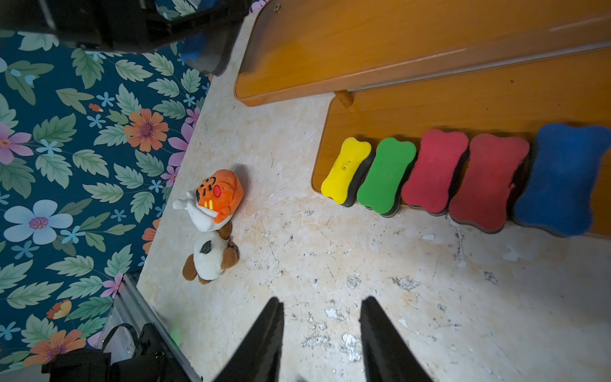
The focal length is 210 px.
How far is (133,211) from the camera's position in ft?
1.881

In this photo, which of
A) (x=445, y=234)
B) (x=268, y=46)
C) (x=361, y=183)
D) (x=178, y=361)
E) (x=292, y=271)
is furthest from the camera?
(x=178, y=361)

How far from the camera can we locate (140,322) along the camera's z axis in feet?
1.485

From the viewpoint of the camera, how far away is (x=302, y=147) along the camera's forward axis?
1.072 feet

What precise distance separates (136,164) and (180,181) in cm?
14.7

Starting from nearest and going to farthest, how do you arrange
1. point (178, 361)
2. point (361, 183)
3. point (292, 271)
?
point (361, 183) → point (292, 271) → point (178, 361)

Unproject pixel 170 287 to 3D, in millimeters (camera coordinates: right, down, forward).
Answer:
(-291, 190, 429)

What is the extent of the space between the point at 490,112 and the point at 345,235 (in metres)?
0.178

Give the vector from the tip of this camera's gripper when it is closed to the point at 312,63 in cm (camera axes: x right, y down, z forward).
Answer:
(-0.2, -12.4, 4.2)

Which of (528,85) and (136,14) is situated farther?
(528,85)

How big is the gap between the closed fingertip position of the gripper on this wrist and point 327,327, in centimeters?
16.5

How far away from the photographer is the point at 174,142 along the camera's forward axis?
0.632m

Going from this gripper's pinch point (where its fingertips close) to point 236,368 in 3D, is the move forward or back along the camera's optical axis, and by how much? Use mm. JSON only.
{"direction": "back", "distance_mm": 37}

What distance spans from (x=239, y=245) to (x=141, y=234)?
17.18 inches

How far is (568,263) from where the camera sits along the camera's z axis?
14.9 cm

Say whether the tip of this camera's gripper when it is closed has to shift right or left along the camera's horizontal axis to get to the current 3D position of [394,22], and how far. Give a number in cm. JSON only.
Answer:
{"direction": "right", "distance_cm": 3.9}

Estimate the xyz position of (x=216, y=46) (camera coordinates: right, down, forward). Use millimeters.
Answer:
(-63, -83, 135)

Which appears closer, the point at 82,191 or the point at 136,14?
the point at 136,14

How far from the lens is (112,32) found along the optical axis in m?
0.094

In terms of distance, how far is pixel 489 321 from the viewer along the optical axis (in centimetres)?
16.3

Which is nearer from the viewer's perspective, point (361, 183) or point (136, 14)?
point (136, 14)

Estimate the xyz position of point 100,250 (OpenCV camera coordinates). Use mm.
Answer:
(-536, 149, 530)

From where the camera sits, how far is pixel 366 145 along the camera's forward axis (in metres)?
0.232

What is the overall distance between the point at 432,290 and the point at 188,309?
0.395 metres

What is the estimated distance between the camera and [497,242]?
0.568 feet

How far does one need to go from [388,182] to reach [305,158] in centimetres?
14.3

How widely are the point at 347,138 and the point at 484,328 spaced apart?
199 mm
